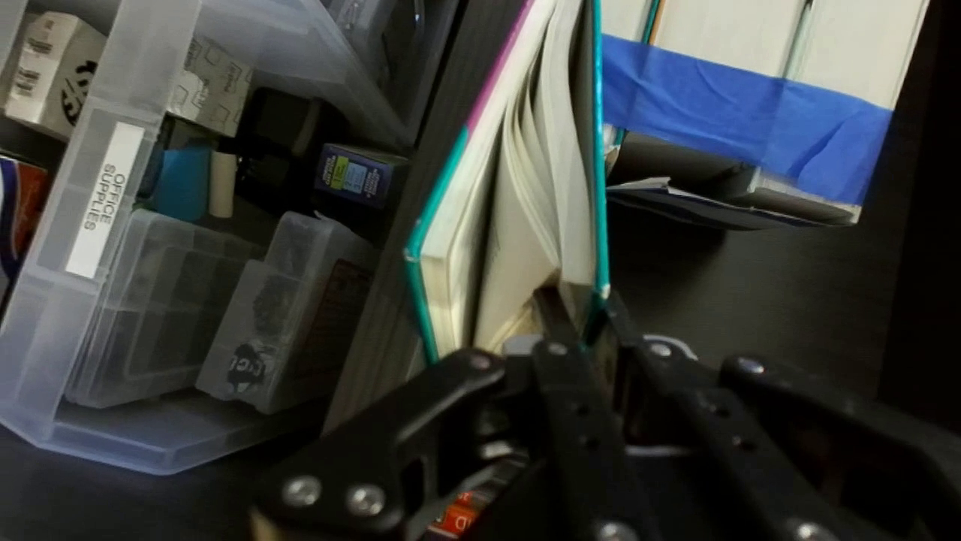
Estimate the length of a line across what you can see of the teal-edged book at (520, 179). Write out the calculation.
Real span ≈ 5.3 cm
Endpoints: (436, 183), (604, 176)
Span in the image = √((604 − 436)² + (183 − 176)²) = 168 px
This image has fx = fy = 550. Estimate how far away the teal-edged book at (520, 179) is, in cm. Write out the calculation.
Depth = focal length × real span / span in the image = 550 × 5.3 / 168 = 17.4 cm
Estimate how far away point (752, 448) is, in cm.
8.9
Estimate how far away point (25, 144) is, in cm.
37.9
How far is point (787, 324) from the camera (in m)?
0.51
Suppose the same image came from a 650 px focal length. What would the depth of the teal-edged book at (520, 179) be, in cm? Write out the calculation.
Depth = focal length × real span / span in the image = 650 × 5.3 / 168 = 20.5 cm
